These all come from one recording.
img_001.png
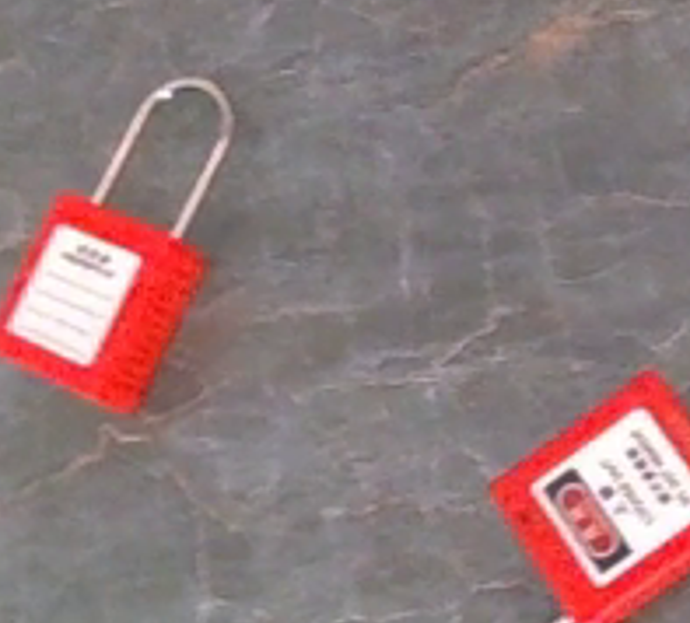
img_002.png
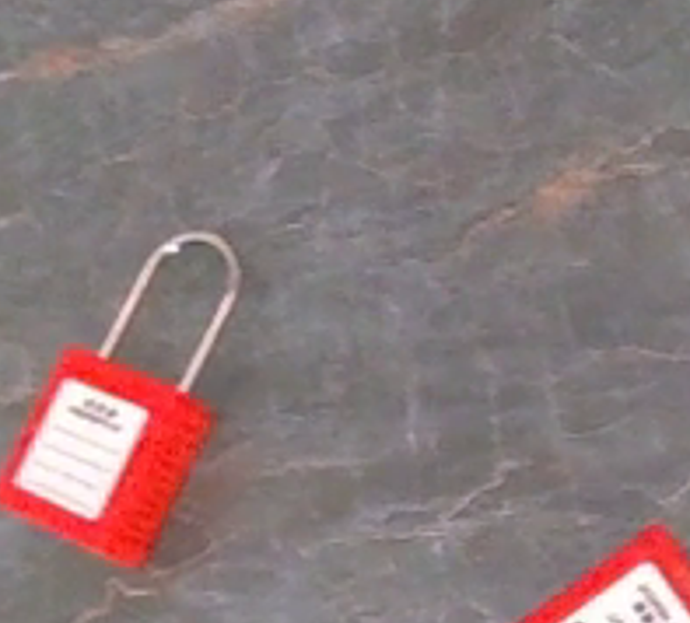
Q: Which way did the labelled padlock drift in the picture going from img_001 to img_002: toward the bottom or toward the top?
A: toward the bottom
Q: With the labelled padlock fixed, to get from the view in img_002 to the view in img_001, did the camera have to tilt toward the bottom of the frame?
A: yes
